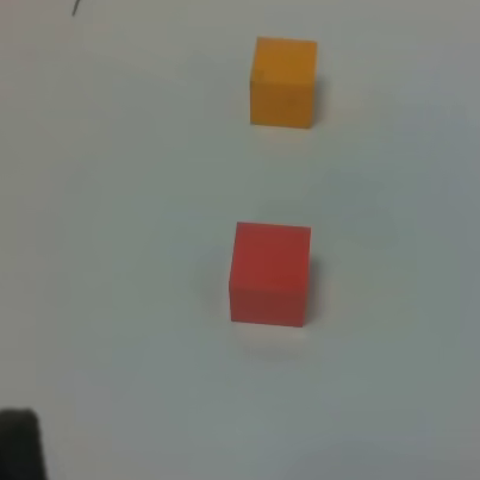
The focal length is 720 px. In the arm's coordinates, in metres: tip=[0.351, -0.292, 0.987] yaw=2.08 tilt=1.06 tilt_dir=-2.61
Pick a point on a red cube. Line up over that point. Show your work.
Red cube: pixel (272, 273)
Where the gripper would land: below the picture
Offset right in the picture ~ 0.002 m
Offset up in the picture ~ 0.167 m
Picture right, in the arm's axes = (cos(yaw), sin(yaw)) = (cos(2.08), sin(2.08)) = (-0.487, 0.873)
Picture up, in the arm's axes = (-sin(yaw), cos(yaw)) = (-0.873, -0.487)
Move = offset right * picture right + offset up * picture up = 0.002 * (-0.487, 0.873) + 0.167 * (-0.873, -0.487) = (-0.147, -0.080) m
New position = tip + move = (0.351, -0.292) + (-0.147, -0.080) = (0.204, -0.372) m
Length of the move = sqrt((-0.147)**2 + (-0.080)**2) = 0.167 m
Lined up already (within 0.02 m)? 0.167 >= 0.02, so no
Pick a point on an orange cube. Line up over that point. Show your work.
Orange cube: pixel (286, 80)
Where the gripper would land: below the picture
Offset right in the picture ~ 0.014 m
Offset up in the picture ~ 0.310 m
Picture right, in the arm's axes = (cos(yaw), sin(yaw)) = (cos(2.08), sin(2.08)) = (-0.487, 0.873)
Picture up, in the arm's axes = (-sin(yaw), cos(yaw)) = (-0.873, -0.487)
Move = offset right * picture right + offset up * picture up = 0.014 * (-0.487, 0.873) + 0.310 * (-0.873, -0.487) = (-0.277, -0.139) m
New position = tip + move = (0.351, -0.292) + (-0.277, -0.139) = (0.074, -0.431) m
Length of the move = sqrt((-0.277)**2 + (-0.139)**2) = 0.310 m
Lined up already (within 0.02 m)? 0.310 >= 0.02, so no
